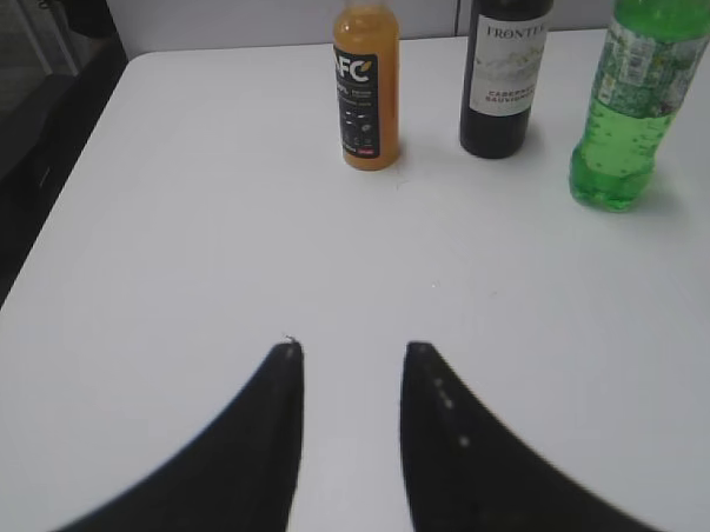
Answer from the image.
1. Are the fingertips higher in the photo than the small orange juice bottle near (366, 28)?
No.
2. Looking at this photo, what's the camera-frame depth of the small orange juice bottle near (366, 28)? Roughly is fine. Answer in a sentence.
The small orange juice bottle near (366, 28) sits about 43 cm away.
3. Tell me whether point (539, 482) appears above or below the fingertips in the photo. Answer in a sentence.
Point (539, 482) appears below the fingertips in the photo.
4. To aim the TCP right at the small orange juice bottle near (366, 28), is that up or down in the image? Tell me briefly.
In the picture, up.
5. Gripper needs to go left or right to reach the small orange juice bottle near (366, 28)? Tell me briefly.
right
